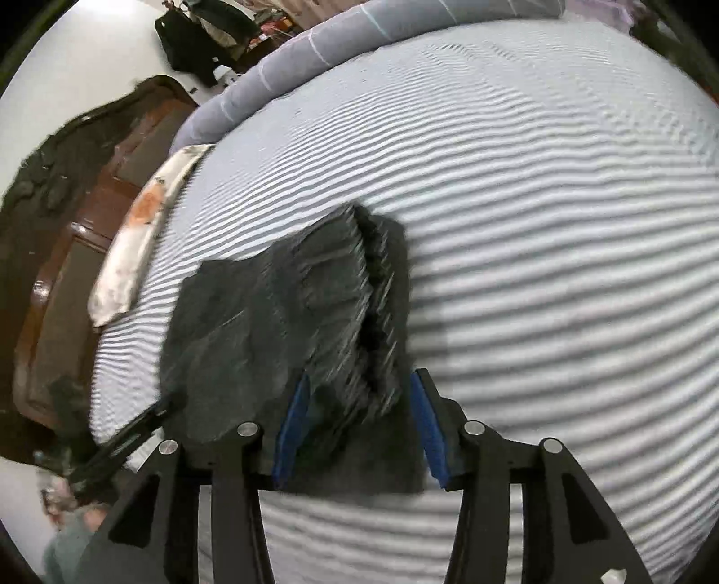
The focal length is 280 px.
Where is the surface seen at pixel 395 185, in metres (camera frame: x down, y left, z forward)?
(-0.110, -0.036, 0.235)

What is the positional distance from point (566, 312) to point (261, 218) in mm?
339

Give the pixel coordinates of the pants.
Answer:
[287,323]

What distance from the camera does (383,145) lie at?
10.58 inches

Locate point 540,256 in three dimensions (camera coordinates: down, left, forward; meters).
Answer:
(-0.031, -0.119, 0.148)

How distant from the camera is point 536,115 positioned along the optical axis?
0.186 m

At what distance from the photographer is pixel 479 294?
0.162 meters

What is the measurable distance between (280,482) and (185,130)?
117.8cm

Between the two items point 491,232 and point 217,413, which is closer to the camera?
point 491,232

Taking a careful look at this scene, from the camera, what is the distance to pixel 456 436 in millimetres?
75

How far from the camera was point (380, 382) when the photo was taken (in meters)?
0.155

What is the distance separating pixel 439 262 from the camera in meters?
0.185

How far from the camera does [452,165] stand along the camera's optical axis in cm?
21.2

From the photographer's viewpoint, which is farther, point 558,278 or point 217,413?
point 217,413

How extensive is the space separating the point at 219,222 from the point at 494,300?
41.6 centimetres

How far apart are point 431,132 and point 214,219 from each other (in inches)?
14.62

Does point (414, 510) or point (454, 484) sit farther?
point (414, 510)

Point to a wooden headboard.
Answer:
[58, 269]

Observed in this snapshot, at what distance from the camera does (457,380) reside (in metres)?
0.149
